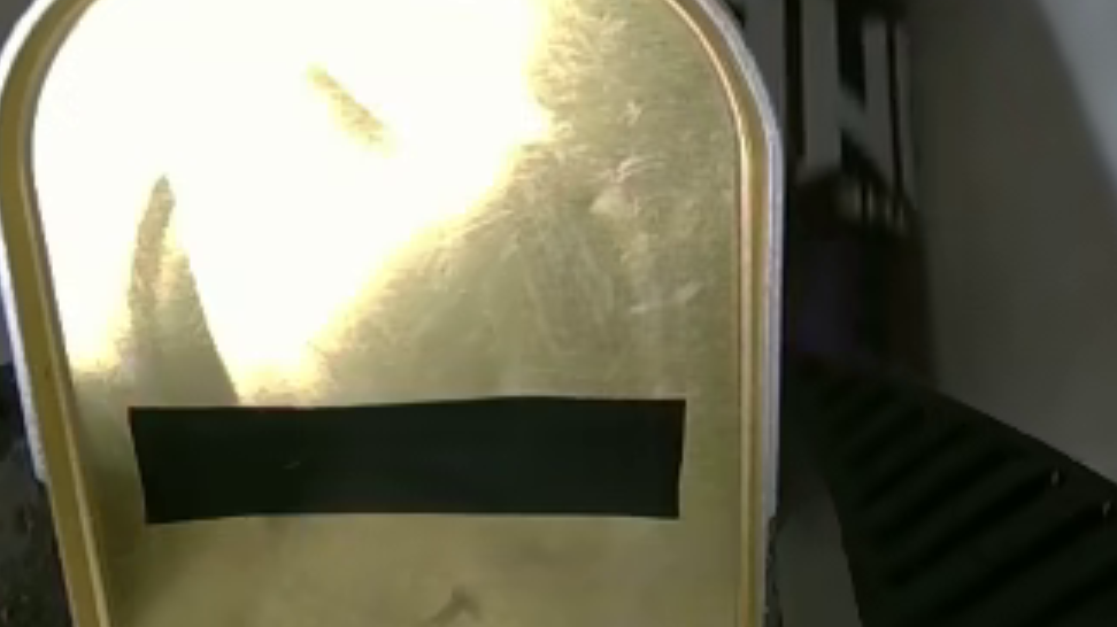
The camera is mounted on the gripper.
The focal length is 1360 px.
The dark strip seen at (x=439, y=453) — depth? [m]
About 0.098 m from the camera.
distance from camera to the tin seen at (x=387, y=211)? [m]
0.093 m.
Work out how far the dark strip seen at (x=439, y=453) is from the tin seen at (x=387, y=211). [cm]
My estimate is 1.8 cm.
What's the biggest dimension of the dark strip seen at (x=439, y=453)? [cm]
3.9 cm end to end.
